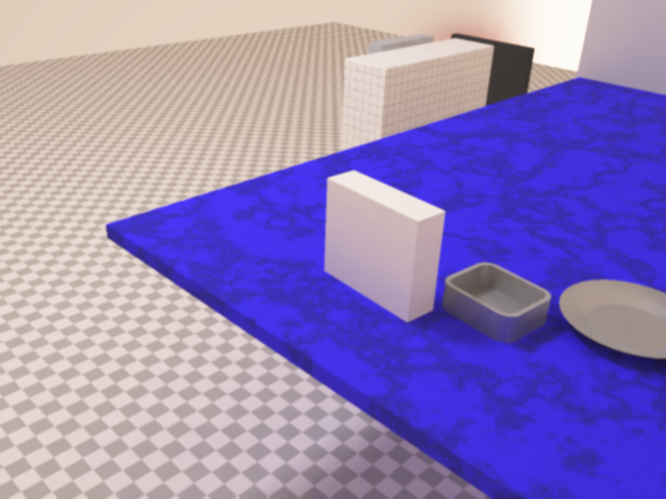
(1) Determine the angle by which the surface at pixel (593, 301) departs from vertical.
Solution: Approx. 68 deg.
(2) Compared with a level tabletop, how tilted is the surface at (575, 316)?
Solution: Approx. 24 deg.
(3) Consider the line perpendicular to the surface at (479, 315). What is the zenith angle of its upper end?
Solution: Approx. 90 deg.
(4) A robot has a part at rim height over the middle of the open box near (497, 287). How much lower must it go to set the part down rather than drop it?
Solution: Approx. 3.5 centimetres.
